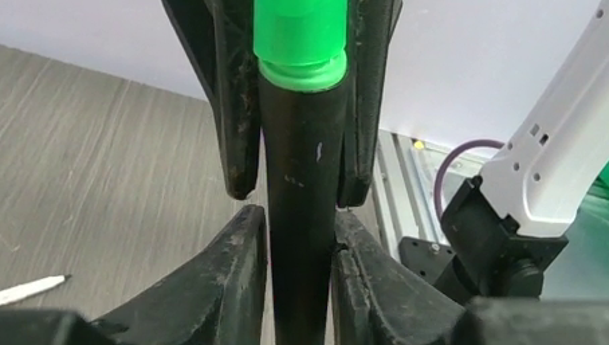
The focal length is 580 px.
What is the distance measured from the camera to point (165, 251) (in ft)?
1.606

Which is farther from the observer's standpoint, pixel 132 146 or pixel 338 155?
pixel 132 146

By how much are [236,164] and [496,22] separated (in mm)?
648

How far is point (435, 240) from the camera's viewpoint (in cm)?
63.0

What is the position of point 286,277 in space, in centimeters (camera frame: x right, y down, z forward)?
(-0.4, 2.2, 12.5)

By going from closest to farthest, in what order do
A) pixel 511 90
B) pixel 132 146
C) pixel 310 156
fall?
1. pixel 310 156
2. pixel 132 146
3. pixel 511 90

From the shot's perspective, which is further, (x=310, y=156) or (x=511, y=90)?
(x=511, y=90)

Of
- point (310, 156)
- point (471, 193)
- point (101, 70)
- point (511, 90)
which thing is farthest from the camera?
point (511, 90)

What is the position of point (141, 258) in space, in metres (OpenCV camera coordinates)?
(-0.133, 0.070, 0.476)

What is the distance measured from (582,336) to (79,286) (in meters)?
0.448

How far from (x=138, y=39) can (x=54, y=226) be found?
0.281 m

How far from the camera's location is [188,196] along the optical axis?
0.552m

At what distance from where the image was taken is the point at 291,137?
104mm

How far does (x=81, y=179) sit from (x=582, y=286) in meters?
0.545

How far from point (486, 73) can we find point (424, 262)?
28.9 centimetres

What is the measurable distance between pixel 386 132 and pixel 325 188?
0.680 metres

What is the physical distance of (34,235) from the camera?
457 millimetres

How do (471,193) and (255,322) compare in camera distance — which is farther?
(471,193)

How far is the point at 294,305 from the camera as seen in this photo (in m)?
0.129

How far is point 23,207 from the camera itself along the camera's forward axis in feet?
1.558

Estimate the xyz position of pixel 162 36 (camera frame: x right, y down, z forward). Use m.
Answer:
(-0.164, -0.157, 0.666)

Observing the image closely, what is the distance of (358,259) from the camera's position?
0.105 m

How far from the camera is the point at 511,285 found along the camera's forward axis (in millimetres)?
437
